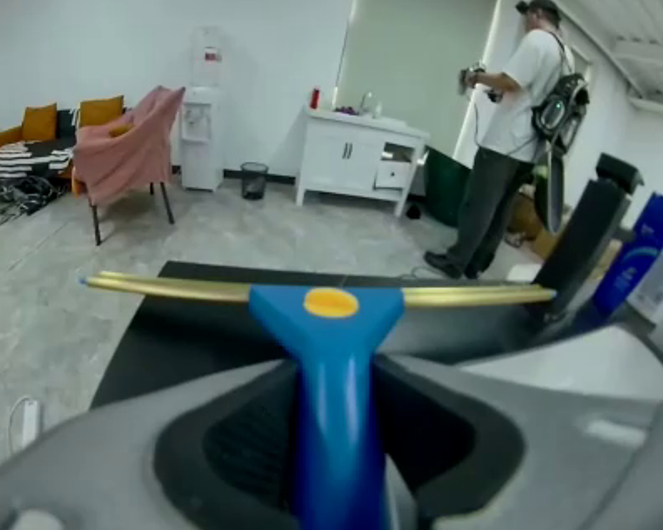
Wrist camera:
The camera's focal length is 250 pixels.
- blue handle in view: Yes
- pixel of the person: 516,131
- point 486,171 distance from point 523,243: 1489mm
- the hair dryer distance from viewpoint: Not in frame
